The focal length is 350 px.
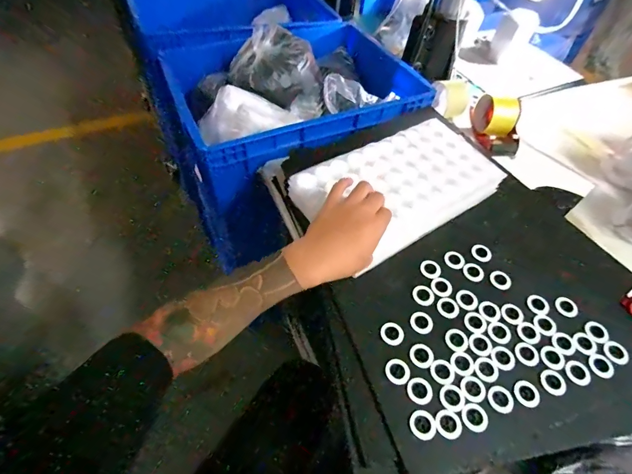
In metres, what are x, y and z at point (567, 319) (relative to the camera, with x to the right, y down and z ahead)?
(0.341, 0.112, 0.471)

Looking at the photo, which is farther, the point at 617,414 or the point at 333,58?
the point at 333,58

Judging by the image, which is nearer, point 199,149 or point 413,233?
point 413,233

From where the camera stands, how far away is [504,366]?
426mm

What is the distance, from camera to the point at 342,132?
72.7 cm

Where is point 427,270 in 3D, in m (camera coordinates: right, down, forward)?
(0.160, 0.048, 0.498)

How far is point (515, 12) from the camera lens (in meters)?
1.000

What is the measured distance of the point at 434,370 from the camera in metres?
0.419

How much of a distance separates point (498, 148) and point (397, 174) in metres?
0.360

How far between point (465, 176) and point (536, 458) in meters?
0.377

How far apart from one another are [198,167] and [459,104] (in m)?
0.592

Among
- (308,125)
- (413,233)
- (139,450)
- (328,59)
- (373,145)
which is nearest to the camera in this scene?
(139,450)

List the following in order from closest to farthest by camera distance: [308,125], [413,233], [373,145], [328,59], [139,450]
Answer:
[139,450], [413,233], [373,145], [308,125], [328,59]

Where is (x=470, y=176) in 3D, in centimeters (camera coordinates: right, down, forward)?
(24.1, -9.5, 54.3)

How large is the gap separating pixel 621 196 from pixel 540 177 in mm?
162

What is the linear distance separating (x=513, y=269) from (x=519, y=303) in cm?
5.6

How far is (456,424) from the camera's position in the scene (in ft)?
1.268

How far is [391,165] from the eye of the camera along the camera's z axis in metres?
0.552

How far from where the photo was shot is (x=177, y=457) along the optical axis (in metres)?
0.398

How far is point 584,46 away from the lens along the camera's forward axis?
2120 millimetres

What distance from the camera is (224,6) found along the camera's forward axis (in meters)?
1.318

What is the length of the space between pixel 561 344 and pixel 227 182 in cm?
59.5

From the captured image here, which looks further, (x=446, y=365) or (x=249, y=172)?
(x=249, y=172)
